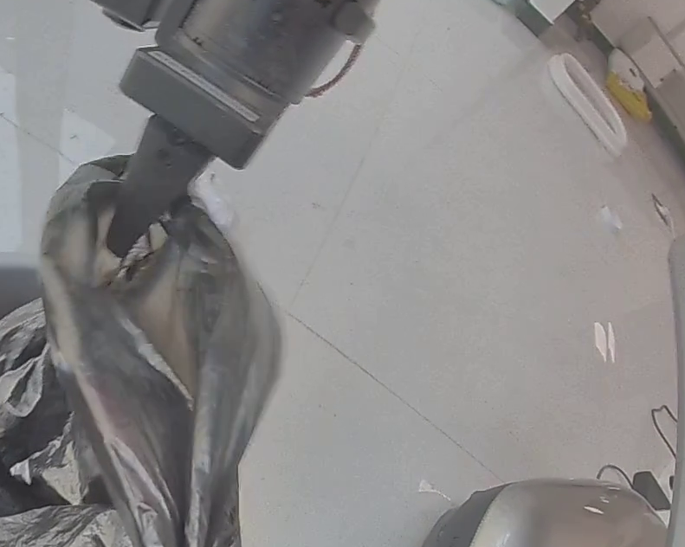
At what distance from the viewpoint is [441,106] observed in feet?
3.622

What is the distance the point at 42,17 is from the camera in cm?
57.3

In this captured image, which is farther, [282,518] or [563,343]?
[563,343]

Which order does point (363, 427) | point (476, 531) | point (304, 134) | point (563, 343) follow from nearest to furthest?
point (476, 531) → point (363, 427) → point (304, 134) → point (563, 343)

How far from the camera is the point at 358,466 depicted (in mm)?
577

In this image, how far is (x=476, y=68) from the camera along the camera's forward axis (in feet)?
4.481

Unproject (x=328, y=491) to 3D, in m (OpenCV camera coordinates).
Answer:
(-0.005, 0.268, 0.538)

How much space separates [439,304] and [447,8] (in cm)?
119.3

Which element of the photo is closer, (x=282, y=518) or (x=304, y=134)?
(x=282, y=518)

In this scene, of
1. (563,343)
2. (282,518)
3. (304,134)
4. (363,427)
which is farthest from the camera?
(563,343)

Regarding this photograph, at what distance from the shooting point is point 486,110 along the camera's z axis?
1.255 meters

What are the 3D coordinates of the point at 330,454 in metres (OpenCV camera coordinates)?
(-0.006, 0.227, 0.559)

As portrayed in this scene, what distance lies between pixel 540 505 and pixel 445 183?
0.665 m

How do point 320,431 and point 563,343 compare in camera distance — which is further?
point 563,343

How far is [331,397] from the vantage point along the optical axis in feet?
1.947

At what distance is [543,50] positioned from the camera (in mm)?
2002

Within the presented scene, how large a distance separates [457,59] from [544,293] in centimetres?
70.9

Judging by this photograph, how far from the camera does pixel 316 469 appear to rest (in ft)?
1.769

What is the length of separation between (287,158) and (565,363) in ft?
2.391

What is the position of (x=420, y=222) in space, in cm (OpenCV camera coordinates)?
(14.2, -9.0, 85.5)

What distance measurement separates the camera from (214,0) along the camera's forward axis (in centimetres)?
16.3

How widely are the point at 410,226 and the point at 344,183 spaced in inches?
5.68

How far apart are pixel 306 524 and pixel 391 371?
25.3cm
